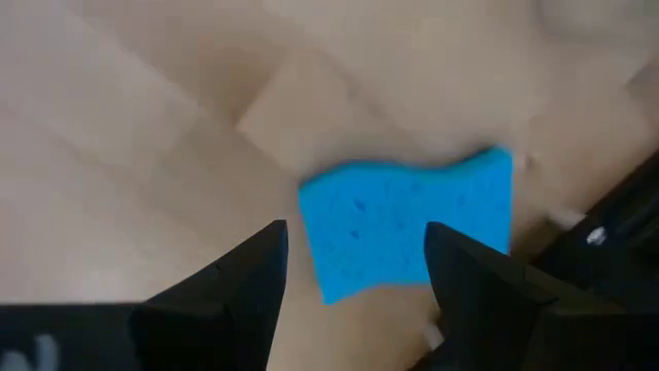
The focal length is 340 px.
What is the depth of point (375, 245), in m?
0.151
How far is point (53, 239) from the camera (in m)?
0.151
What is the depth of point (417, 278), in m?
0.160
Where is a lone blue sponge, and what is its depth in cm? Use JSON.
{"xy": [407, 232], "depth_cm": 15.1}
